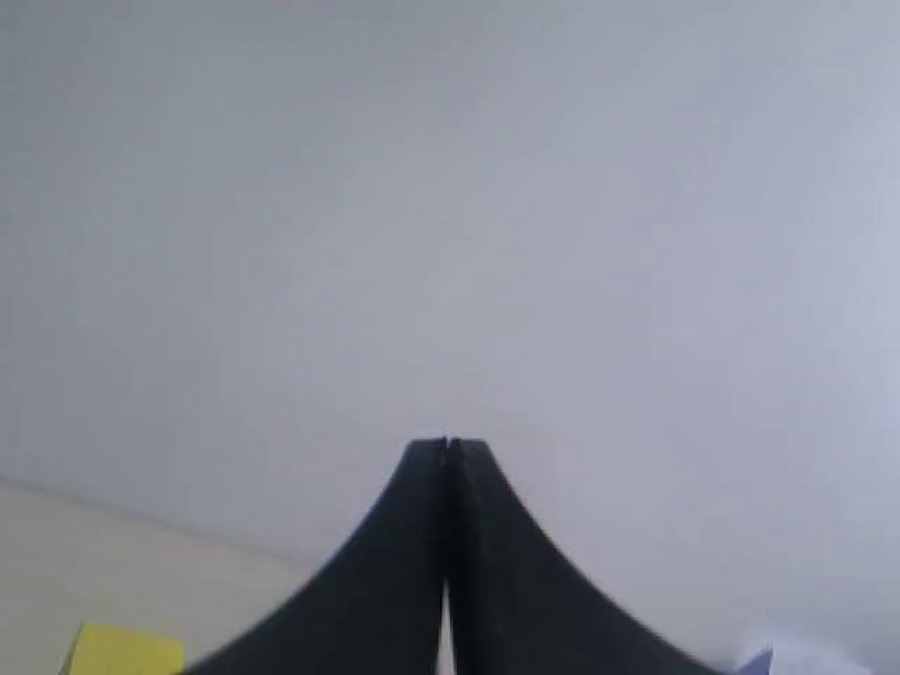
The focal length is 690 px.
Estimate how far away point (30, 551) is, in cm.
54.7
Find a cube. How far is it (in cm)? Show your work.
Pixel: (124, 653)
Edges: (71, 648), (184, 648)
Apparent size = 184 - 71 = 113 px
Actual size ≈ 6.4 cm
Distance = focal length · actual size / apparent size = 690 · 6.4 / 113 = 39.1 cm
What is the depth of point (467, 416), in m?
0.725
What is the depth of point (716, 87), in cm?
65.0
